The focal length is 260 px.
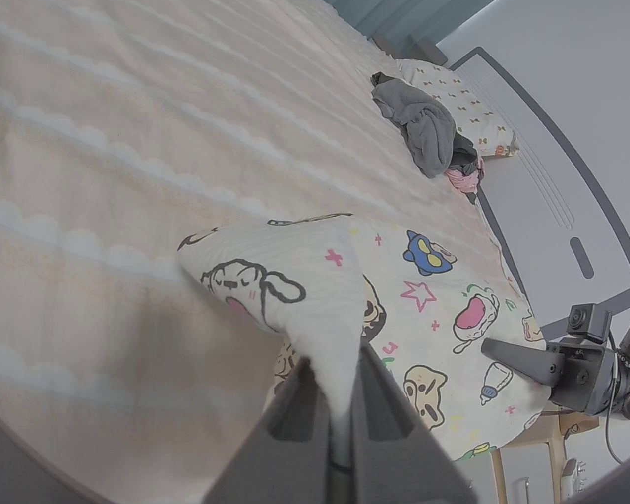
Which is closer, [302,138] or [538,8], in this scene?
[302,138]

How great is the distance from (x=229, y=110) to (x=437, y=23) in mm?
1828

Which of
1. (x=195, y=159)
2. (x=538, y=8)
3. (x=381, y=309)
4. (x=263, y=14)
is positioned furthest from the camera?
(x=538, y=8)

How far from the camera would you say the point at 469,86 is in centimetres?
104.1

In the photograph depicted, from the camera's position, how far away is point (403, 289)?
159 mm

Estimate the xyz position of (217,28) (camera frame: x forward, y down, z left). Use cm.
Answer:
(27.8, -31.9, 15.4)

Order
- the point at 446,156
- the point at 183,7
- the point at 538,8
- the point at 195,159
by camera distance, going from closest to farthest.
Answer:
the point at 195,159
the point at 183,7
the point at 446,156
the point at 538,8

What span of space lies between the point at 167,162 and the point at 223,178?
0.05m

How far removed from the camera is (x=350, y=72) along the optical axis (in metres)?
0.55

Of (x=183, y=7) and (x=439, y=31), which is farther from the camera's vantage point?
(x=439, y=31)

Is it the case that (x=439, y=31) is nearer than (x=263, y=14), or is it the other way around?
(x=263, y=14)

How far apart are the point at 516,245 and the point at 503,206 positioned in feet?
0.58

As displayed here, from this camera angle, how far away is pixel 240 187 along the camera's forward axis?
22.3 centimetres

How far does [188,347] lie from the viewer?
14.5 centimetres

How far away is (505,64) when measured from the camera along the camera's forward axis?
34.85 inches

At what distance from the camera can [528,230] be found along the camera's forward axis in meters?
0.79

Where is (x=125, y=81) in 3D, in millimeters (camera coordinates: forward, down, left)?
(171, -145, 178)

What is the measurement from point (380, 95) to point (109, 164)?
2.134 feet

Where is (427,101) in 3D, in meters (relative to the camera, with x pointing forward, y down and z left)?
(0.567, -0.394, -0.298)

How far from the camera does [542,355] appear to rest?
0.15 metres

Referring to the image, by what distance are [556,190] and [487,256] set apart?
453 mm

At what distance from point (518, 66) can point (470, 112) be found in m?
0.48

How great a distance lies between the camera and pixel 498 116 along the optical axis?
0.86m
